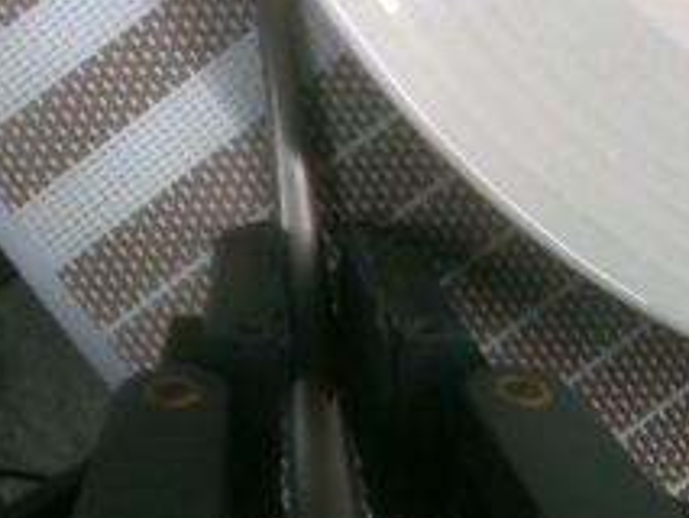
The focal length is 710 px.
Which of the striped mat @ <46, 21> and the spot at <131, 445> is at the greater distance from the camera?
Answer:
The striped mat @ <46, 21> sits farther back.
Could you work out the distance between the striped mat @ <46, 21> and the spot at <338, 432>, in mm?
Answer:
75 mm or so.
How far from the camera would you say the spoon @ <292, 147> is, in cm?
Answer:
I'd estimate 10.9 cm.
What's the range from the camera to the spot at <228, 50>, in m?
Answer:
Its depth is about 0.108 m.
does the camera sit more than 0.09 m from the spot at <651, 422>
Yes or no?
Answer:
yes
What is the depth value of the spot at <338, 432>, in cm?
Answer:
9.2 cm.
